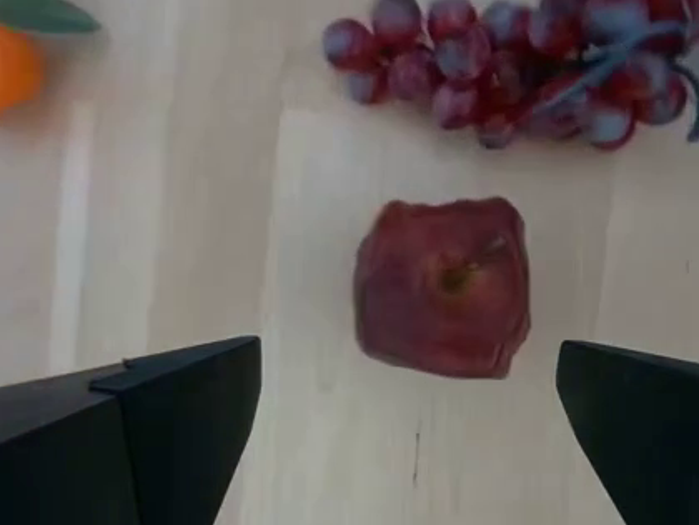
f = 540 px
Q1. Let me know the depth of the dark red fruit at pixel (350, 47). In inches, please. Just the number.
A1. 7.6

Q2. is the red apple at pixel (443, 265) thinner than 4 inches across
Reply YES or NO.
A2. YES

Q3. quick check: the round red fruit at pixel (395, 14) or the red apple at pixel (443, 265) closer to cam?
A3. red apple

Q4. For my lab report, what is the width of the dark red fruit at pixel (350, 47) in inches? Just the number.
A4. 0.8

